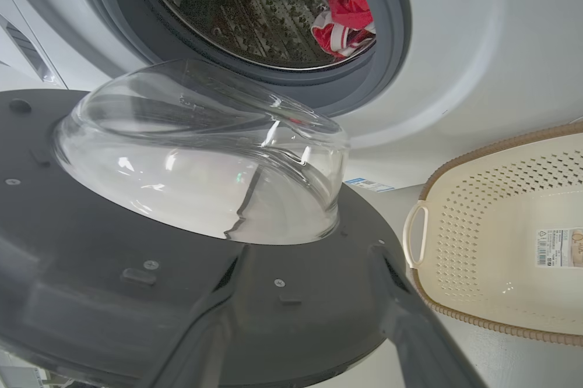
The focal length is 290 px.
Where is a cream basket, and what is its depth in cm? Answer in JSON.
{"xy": [482, 230], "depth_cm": 49.8}
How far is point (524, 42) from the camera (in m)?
0.222
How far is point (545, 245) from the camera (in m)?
0.409
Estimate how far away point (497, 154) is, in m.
0.387
